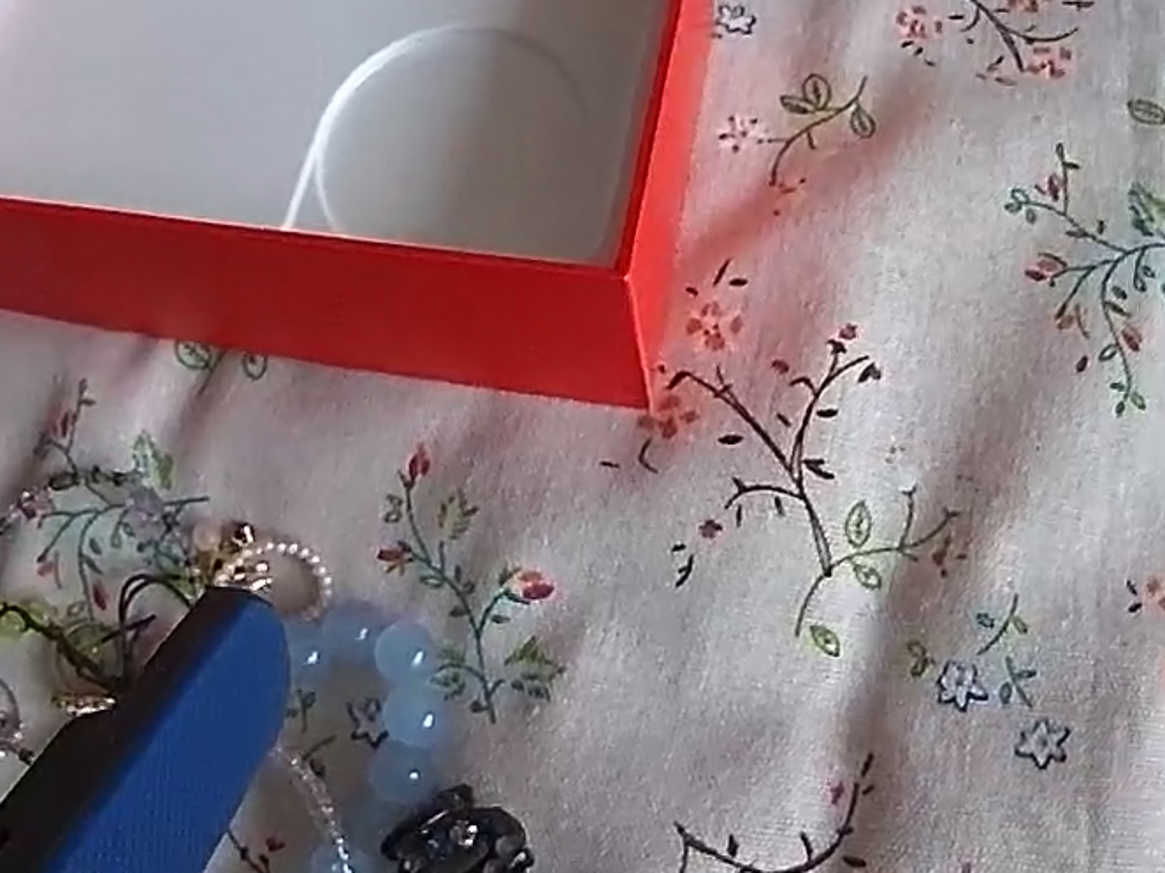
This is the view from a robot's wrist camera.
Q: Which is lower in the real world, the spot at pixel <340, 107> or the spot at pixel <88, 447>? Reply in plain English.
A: The spot at pixel <88, 447> is lower.
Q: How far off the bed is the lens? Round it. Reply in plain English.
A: The camera is at 8 inches.
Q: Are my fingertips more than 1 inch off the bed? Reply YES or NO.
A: YES.
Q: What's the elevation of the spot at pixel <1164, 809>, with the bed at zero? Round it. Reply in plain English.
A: Its height is 0 inches.
